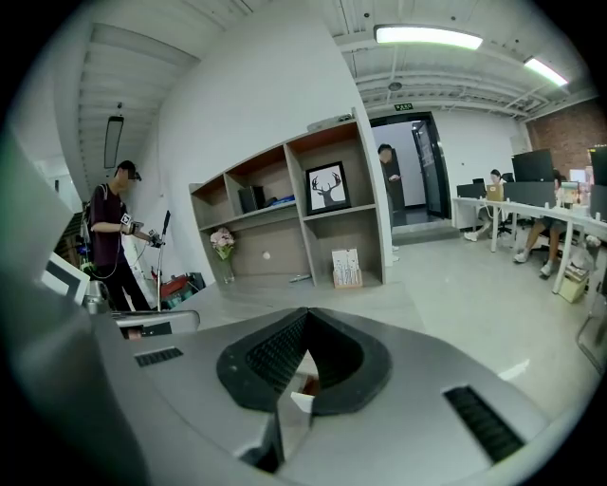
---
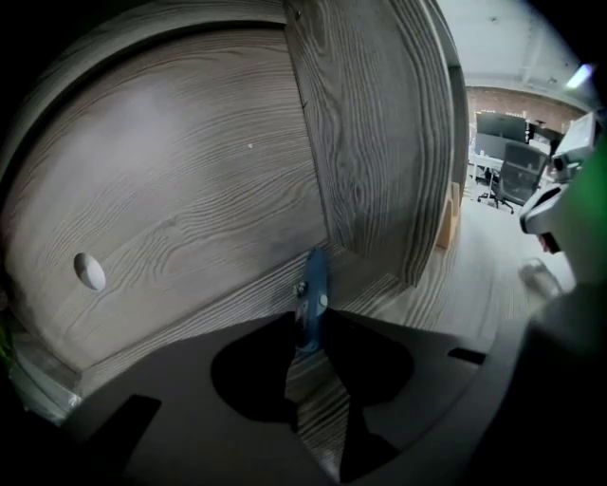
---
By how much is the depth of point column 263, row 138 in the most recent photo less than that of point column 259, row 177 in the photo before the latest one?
533 mm
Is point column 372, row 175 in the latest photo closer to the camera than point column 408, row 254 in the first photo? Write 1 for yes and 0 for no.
1
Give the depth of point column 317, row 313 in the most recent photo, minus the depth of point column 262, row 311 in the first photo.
-359 mm
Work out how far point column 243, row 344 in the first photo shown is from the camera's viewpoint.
57 mm
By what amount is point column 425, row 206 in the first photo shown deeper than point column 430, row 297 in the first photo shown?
1919 mm
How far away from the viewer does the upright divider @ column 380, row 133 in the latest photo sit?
79 mm
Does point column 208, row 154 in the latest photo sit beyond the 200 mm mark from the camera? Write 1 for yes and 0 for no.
0
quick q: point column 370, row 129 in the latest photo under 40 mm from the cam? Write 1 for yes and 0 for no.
0
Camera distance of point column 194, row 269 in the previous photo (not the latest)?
1170 mm
